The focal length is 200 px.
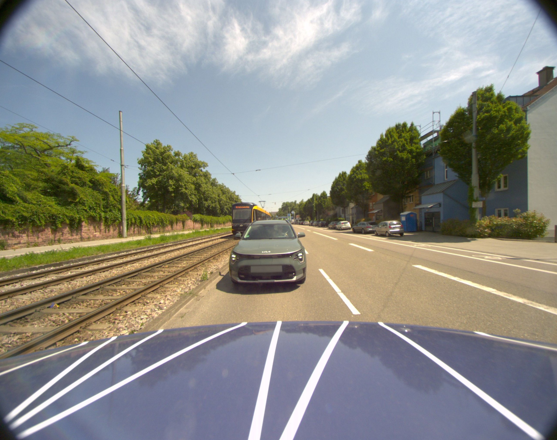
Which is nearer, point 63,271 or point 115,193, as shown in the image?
point 63,271

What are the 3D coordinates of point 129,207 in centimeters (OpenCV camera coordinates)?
(-1556, -127, 2082)

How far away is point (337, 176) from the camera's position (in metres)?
47.6

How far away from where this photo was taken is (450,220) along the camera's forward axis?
53.5ft

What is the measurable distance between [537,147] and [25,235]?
33893mm

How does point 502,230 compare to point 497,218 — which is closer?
point 502,230

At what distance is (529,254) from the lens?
8.99m

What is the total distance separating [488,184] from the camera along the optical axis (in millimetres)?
14757

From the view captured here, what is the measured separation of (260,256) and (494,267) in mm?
7933

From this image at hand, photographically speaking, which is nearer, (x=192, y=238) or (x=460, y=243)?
(x=460, y=243)

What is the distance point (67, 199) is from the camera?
45.6 ft

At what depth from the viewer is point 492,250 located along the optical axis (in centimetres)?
1048

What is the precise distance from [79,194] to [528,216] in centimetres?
3168

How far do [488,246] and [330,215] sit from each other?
4711cm

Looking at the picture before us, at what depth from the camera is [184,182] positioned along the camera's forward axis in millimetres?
32933

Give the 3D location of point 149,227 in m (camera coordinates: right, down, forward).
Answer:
(-14.54, 0.81, 22.36)

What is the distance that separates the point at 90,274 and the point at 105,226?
12.7m

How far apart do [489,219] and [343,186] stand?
31.4 meters

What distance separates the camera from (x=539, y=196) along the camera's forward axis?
14.2 meters

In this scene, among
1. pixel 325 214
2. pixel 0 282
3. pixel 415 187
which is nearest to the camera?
pixel 0 282

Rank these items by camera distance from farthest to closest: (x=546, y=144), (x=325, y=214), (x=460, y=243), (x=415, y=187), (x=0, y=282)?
(x=325, y=214)
(x=415, y=187)
(x=546, y=144)
(x=460, y=243)
(x=0, y=282)

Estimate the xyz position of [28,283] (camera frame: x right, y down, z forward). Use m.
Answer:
(-7.55, 1.91, 6.00)

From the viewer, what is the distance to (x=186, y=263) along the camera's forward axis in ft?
28.2
